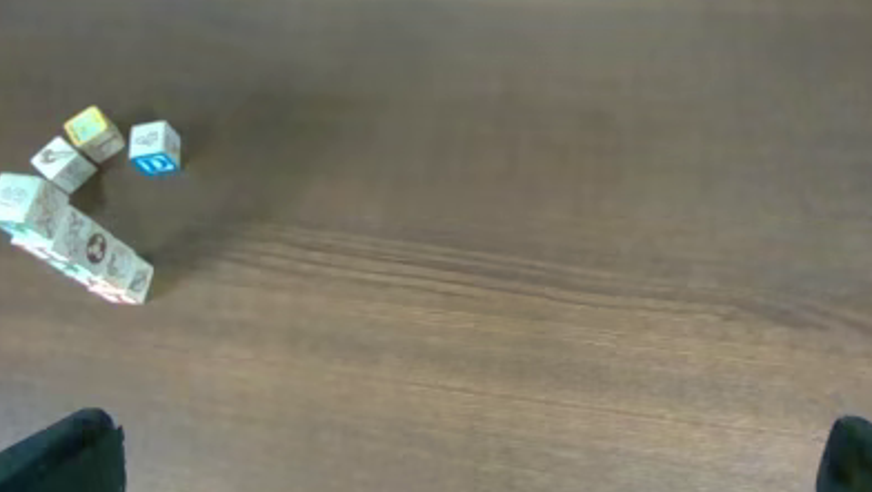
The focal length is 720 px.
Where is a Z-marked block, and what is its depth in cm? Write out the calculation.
Location: (25, 203)
Edge pixels: (12, 235), (40, 179)
Span in pixels = sqrt((40 - 12)^2 + (235 - 179)^2) = 63 px
True span: about 3.7 cm
Depth = focal length * true span / span in pixels = 720 * 3.7 / 63 = 42.3 cm
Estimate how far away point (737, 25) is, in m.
0.614
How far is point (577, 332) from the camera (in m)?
0.509
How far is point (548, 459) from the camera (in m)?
0.474
